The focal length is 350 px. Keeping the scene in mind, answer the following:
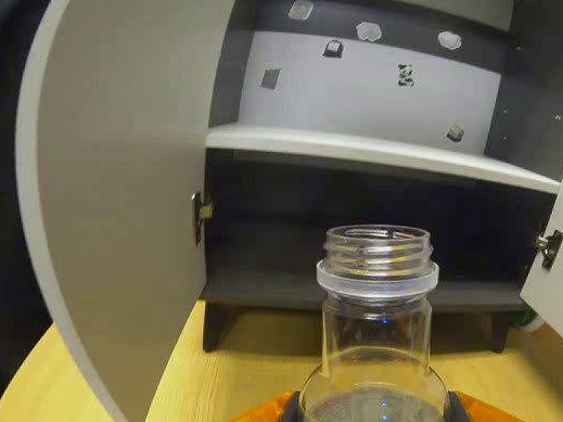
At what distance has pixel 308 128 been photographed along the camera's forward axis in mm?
617

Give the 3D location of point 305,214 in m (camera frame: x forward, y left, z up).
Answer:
(0.596, -0.041, -0.006)

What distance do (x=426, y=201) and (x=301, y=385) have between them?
1.334ft

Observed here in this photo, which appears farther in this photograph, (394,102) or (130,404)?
(394,102)

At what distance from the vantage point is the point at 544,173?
0.386 m

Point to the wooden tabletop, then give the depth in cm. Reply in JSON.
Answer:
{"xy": [225, 375], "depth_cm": 36.7}

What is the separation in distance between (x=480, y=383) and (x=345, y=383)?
37.9cm

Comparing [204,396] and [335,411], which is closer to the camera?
[335,411]

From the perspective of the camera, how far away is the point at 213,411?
0.312 m

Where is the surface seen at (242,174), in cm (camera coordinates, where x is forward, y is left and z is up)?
(58.4, 6.8, 7.1)

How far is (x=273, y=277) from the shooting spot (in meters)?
0.399

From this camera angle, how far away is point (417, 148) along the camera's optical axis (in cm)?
44.3

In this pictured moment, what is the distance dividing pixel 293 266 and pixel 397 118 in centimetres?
37.4

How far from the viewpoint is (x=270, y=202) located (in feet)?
1.951

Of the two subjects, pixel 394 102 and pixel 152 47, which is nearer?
pixel 152 47

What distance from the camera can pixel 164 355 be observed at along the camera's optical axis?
0.828ft

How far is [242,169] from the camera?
58.1 cm

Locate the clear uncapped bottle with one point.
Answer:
[374,384]
